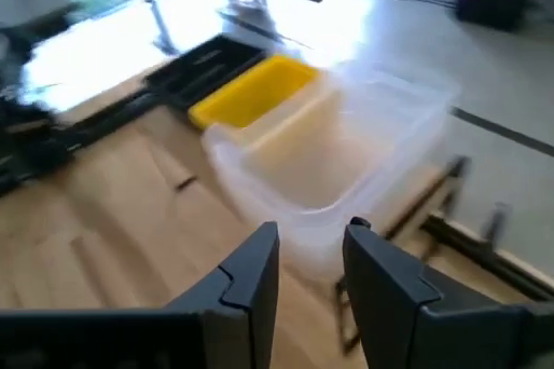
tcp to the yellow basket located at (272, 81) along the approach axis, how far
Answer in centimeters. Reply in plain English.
The along-axis distance from the fingertips to the yellow basket located at (272, 81) works out to 40.2 centimeters.

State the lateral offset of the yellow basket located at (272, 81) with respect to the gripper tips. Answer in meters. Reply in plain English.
Taken left-right from the claw, the yellow basket located at (272, 81) is located 0.022 meters left.

